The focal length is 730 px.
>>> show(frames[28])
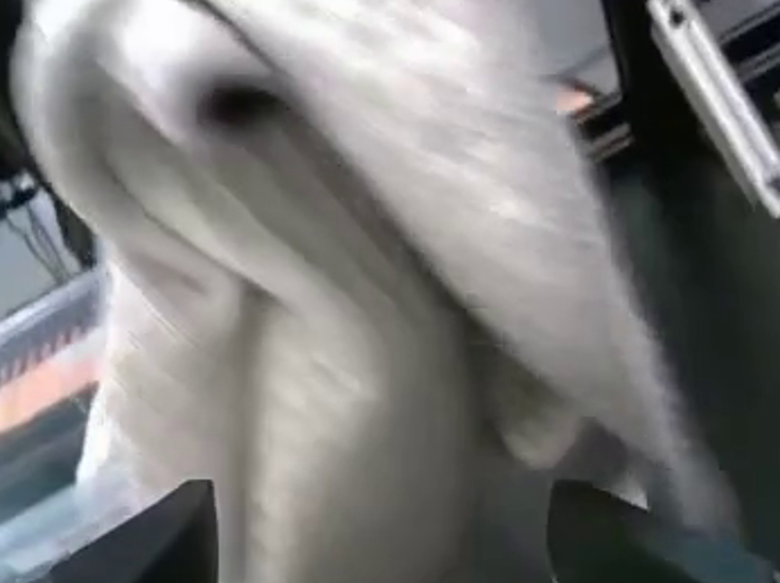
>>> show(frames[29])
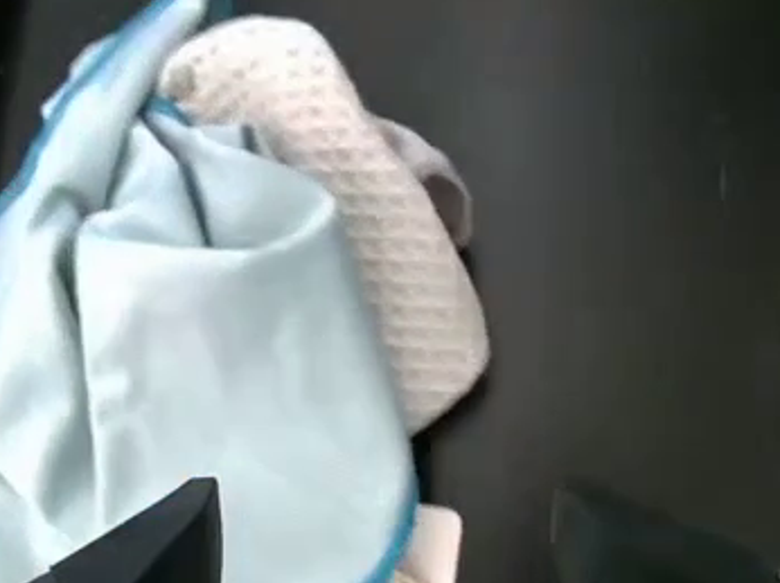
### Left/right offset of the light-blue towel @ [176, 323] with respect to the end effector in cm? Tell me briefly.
5.4 cm to the left, approximately.

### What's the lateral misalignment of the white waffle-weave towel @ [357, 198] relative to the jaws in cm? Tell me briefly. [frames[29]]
Close to 0.2 cm to the left.

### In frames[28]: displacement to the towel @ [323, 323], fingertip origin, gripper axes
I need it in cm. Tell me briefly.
Shift 1.1 cm to the left, 3.1 cm up and 0.2 cm forward.

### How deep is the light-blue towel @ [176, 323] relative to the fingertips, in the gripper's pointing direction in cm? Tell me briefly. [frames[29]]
Roughly 10.6 cm ahead of the tips.

